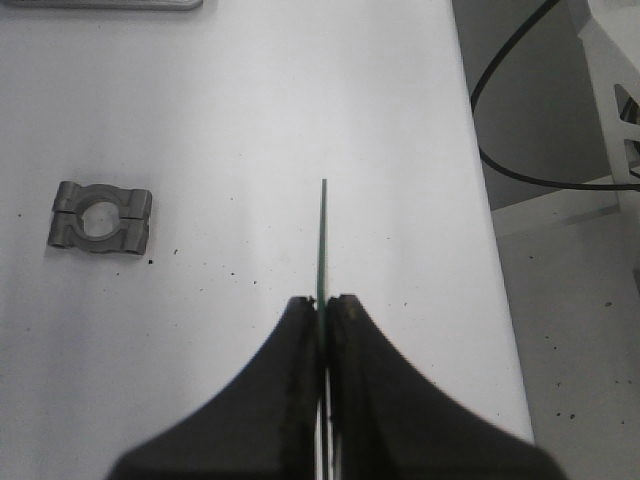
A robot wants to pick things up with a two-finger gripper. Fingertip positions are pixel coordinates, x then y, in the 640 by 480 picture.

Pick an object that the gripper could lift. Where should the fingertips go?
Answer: [[95, 273], [112, 171]]

